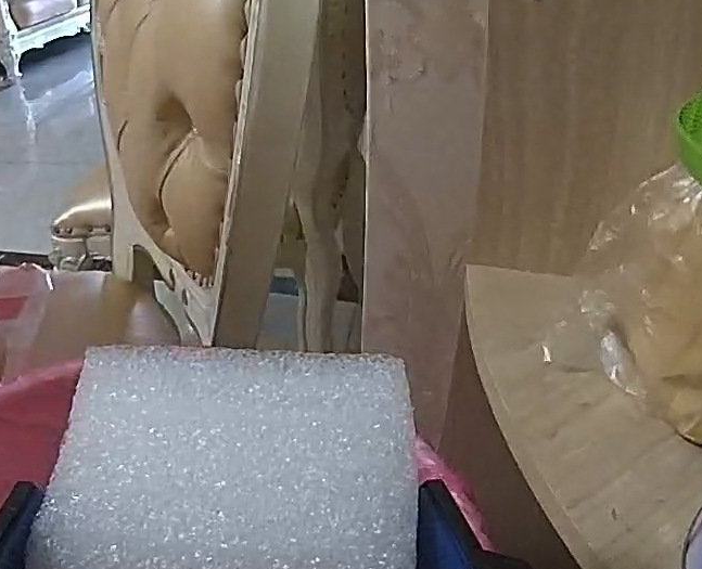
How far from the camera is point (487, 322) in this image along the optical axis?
0.966ft

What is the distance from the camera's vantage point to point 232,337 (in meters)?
0.543

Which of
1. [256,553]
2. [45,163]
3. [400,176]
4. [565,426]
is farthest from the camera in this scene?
[45,163]

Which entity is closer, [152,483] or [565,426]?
[152,483]

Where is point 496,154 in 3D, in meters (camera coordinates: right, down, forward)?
(0.069, -0.060, 0.302)

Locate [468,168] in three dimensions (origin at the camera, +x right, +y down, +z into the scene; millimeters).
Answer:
(58, -56, 318)

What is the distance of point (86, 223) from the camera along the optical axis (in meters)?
1.114

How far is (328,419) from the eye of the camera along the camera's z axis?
11.2 centimetres

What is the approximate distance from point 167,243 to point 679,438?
0.539 metres

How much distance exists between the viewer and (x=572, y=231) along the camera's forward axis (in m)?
0.305

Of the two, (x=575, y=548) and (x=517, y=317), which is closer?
(x=575, y=548)

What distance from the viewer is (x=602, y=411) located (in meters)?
0.241

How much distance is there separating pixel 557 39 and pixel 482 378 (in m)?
0.145

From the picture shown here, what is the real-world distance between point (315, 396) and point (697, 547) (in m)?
0.143

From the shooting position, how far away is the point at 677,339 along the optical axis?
22.0 centimetres

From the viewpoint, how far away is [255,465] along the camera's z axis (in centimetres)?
10.5

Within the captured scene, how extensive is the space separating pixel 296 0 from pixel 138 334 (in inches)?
19.86

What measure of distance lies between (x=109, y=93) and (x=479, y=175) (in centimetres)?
54.9

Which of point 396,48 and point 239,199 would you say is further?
point 239,199

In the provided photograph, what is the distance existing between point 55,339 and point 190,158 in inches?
12.85

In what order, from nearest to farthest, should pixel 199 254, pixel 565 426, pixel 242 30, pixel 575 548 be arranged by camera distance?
1. pixel 575 548
2. pixel 565 426
3. pixel 242 30
4. pixel 199 254

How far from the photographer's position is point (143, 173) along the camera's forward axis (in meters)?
0.601

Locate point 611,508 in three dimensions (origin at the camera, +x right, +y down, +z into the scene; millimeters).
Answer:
(90, 72, 204)
